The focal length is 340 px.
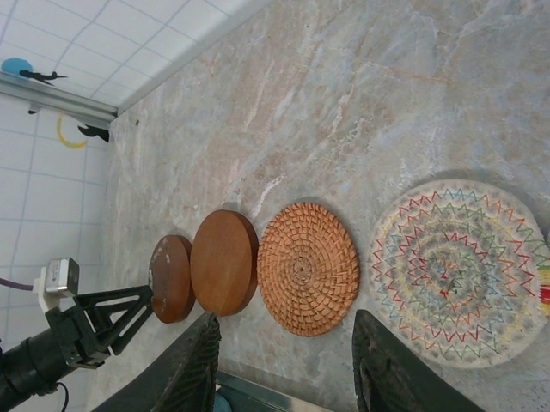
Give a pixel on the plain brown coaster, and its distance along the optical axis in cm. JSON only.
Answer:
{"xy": [223, 262], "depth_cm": 34.3}

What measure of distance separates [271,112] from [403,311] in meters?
0.218

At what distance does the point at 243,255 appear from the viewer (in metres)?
0.322

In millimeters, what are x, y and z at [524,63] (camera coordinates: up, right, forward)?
(80, 137, 185)

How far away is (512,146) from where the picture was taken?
185 millimetres

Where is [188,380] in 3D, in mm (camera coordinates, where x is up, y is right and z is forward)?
(-37, -19, 72)

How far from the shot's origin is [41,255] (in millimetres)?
630

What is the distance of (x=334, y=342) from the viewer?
0.825 feet

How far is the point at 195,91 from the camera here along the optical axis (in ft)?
1.477

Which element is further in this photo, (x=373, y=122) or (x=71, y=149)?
(x=71, y=149)

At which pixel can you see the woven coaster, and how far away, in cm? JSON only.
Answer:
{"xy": [308, 268], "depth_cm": 27.2}

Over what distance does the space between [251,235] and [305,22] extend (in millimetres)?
208

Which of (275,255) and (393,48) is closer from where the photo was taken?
(393,48)

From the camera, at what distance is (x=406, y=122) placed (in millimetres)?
232

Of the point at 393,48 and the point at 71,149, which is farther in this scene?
the point at 71,149

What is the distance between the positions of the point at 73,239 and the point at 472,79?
2.366 feet

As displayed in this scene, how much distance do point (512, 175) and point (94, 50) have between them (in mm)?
589

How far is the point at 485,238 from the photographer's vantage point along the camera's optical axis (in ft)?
0.602

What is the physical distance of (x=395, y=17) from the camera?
0.809 feet

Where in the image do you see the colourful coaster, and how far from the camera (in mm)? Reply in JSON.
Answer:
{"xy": [460, 270], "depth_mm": 191}
